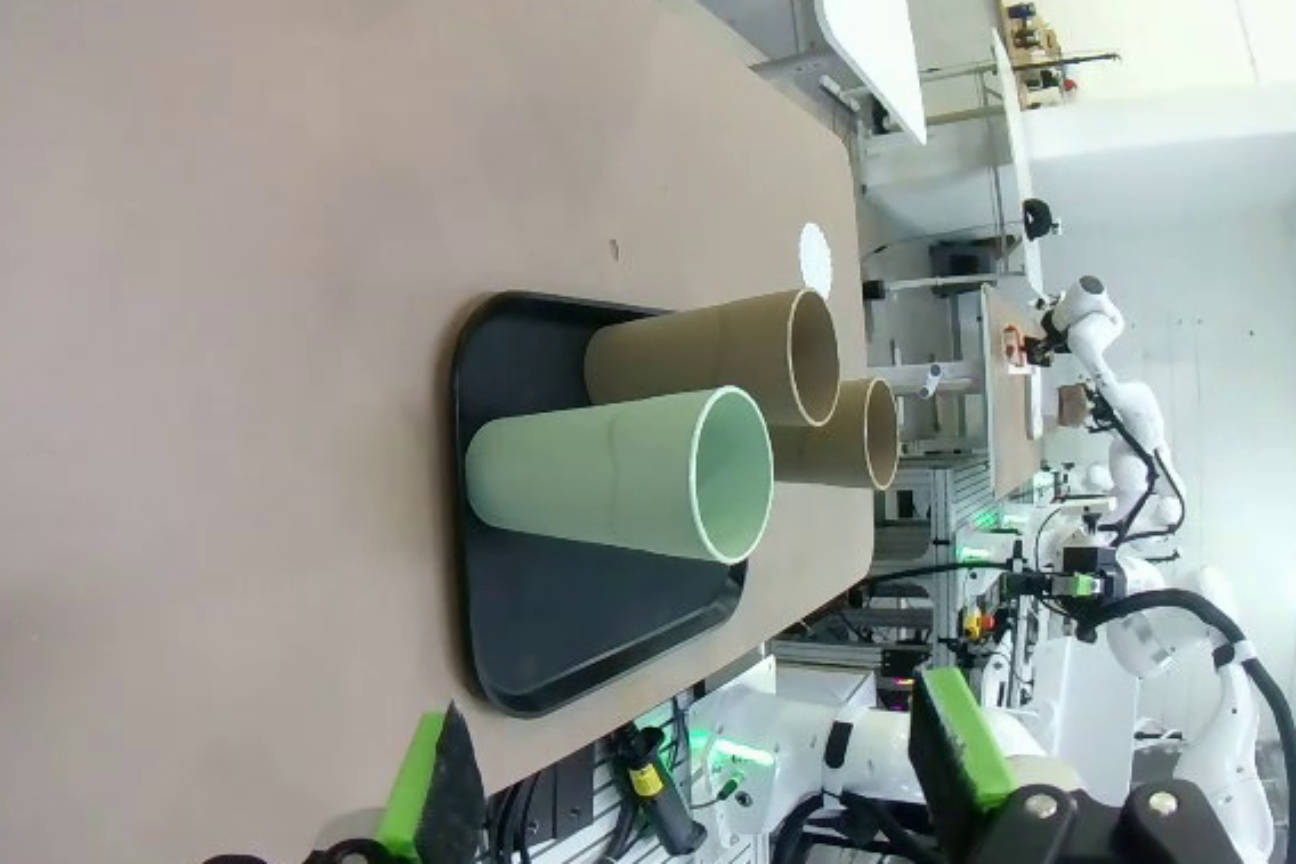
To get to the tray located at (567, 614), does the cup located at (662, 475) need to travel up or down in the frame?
down

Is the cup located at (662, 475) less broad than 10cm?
yes

